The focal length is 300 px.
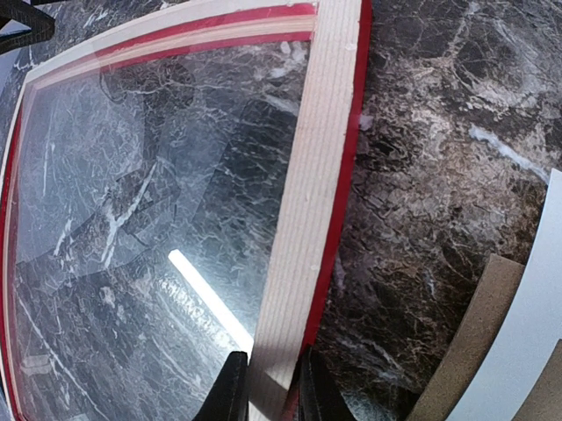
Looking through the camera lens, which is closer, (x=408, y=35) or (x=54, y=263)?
(x=408, y=35)

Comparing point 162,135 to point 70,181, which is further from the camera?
point 70,181

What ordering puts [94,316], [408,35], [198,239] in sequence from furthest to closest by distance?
[94,316] → [198,239] → [408,35]

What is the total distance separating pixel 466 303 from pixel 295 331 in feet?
0.190

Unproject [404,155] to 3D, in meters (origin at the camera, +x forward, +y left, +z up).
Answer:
(0.096, -0.045, 0.019)

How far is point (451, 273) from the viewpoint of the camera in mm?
86

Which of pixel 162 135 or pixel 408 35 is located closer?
pixel 408 35

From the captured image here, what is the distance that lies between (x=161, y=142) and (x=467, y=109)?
13.7 cm

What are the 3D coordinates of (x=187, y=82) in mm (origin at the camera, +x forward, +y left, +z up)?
(139, 43, 66)

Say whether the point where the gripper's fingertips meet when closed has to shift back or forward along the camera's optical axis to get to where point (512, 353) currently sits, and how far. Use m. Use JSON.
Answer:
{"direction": "back", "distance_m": 0.025}

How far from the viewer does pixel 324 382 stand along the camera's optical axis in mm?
69

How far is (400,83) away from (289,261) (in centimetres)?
7.5

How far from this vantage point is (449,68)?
9.0 cm

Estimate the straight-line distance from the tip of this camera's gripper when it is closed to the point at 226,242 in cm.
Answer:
5.2

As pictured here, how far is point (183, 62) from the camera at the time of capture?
141 millimetres

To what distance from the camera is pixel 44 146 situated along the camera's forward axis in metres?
0.211

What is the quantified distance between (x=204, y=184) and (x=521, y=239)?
126mm

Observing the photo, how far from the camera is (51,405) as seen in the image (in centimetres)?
19.5

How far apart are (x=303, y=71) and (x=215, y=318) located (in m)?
0.109

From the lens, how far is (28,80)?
256mm

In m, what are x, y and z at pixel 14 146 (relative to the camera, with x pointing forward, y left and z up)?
(0.253, 0.298, 0.074)

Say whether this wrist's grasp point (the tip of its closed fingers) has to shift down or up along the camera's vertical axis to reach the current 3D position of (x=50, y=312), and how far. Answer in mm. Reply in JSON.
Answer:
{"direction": "down", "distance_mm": 30}

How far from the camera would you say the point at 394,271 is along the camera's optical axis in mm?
94

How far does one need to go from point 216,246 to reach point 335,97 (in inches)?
2.96

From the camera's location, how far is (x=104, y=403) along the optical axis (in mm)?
155

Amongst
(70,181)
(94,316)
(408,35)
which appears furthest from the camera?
(70,181)

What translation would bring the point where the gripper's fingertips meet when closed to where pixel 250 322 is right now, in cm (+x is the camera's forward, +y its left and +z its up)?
(2.1, 0.9, 0.8)
